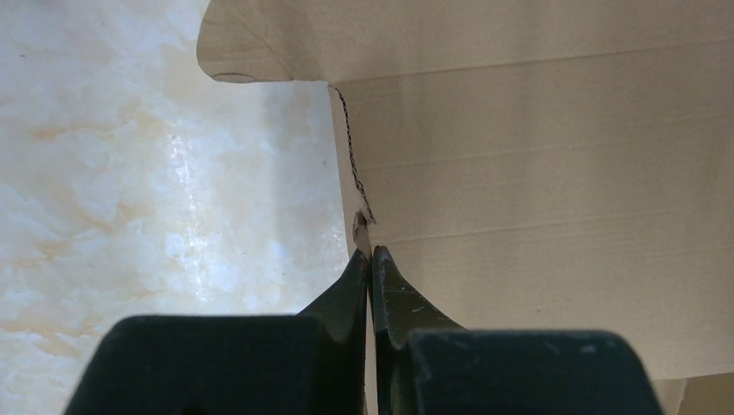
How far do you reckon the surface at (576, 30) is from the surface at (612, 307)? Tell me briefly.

The distance is about 6.8 inches.

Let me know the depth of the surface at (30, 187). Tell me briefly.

That's 8.5 inches.

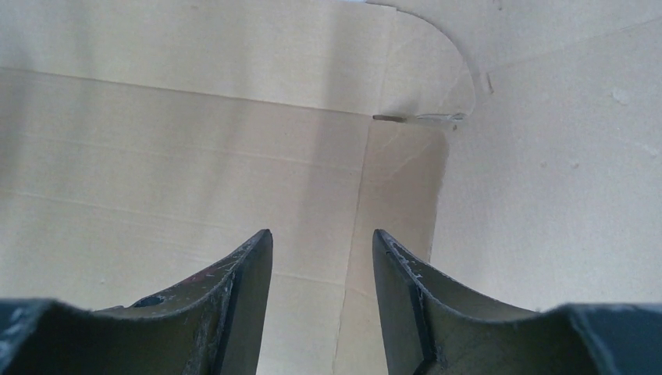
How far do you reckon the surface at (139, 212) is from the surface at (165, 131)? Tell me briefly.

The distance is about 2.3 inches.

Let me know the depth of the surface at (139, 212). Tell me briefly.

That's 8.9 inches.

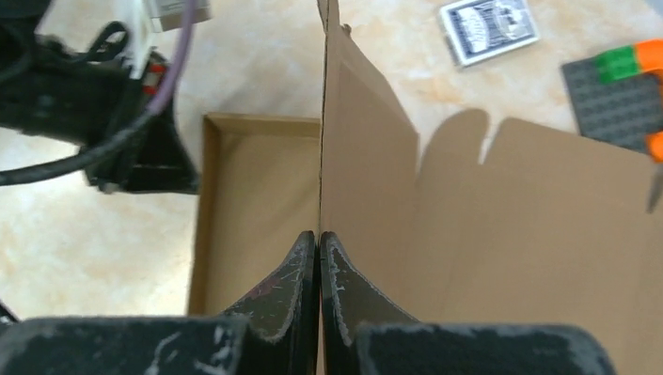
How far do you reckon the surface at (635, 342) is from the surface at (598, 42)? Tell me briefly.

The distance is about 12.8 inches.

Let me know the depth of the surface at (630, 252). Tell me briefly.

That's 16.6 inches.

